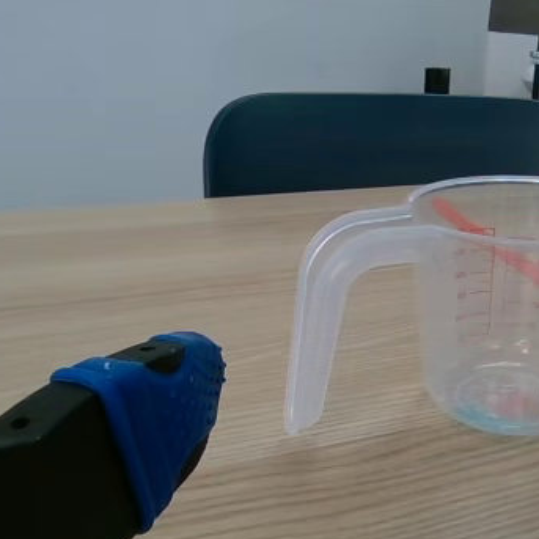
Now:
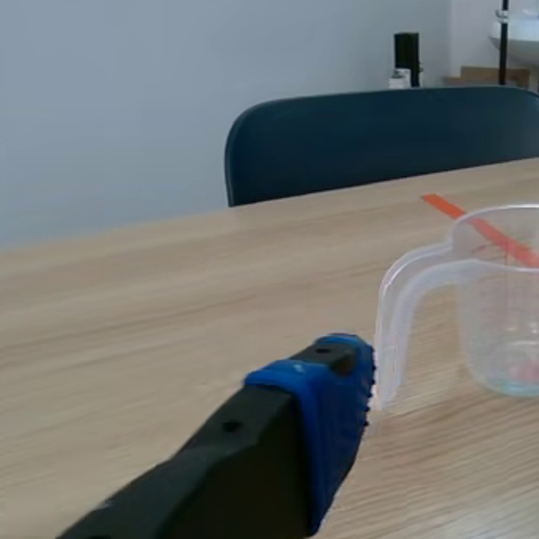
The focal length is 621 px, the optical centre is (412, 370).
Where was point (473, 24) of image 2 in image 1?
[509, 71]
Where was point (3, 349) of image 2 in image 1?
out of view
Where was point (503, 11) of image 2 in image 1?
[538, 52]
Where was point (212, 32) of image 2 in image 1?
[239, 49]
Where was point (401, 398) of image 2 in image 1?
[331, 424]
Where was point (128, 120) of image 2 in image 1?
[143, 129]
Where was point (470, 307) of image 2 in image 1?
[432, 298]
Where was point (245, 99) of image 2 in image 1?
hidden
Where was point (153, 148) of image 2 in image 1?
[167, 160]
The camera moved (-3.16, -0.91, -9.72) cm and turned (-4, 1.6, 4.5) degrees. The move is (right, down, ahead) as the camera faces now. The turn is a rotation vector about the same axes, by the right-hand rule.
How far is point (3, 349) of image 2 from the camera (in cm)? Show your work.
In image 1: out of view, so can't triangulate
Depth ≈ 40.2 cm
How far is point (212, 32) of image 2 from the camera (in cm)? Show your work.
In image 1: (239, 49)
Lens distortion: too large to triangulate
Depth ≈ 154.8 cm
